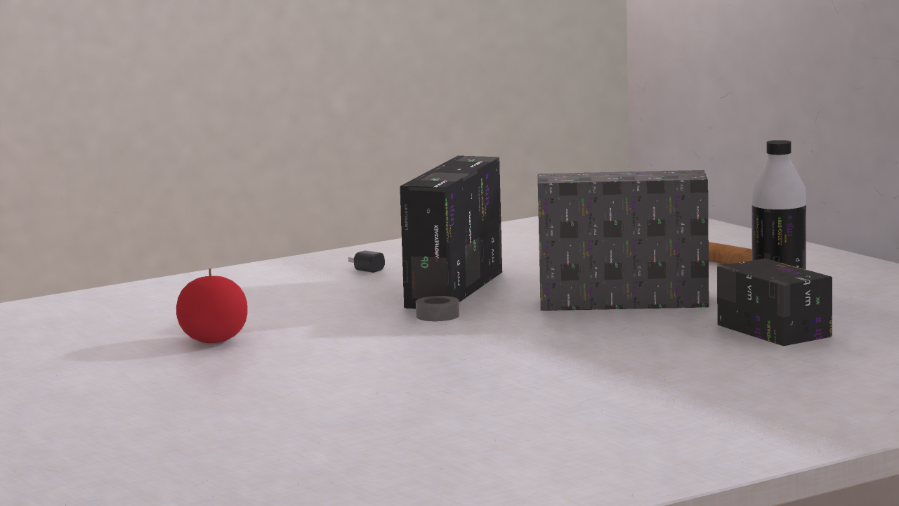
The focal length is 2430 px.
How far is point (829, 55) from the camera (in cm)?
320.5
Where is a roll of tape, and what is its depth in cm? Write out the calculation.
Position in the image: (437, 308)
Opposite edges: (416, 308), (458, 308)
Span in the image = 458 - 416 = 42 px
Physical span ≈ 5.2 cm
Depth = focal length · physical span / span in the image = 2430 · 5.2 / 42 = 300.9 cm
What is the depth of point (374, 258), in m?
3.184
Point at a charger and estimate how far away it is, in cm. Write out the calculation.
Position in the image: (368, 261)
Opposite edges: (348, 258), (384, 263)
Span in the image = √((384 - 348)² + (263 - 258)²) = 36 px
Physical span ≈ 4.8 cm
Depth = focal length · physical span / span in the image = 2430 · 4.8 / 36 = 324.0 cm
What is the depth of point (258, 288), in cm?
311.8
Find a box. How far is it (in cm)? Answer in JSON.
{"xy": [451, 229], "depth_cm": 296.9}
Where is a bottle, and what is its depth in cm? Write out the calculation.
Position in the image: (779, 209)
Opposite edges: (778, 140), (778, 261)
Span in the image = 261 - 140 = 121 px
Physical span ≈ 14.8 cm
Depth = focal length · physical span / span in the image = 2430 · 14.8 / 121 = 297.2 cm
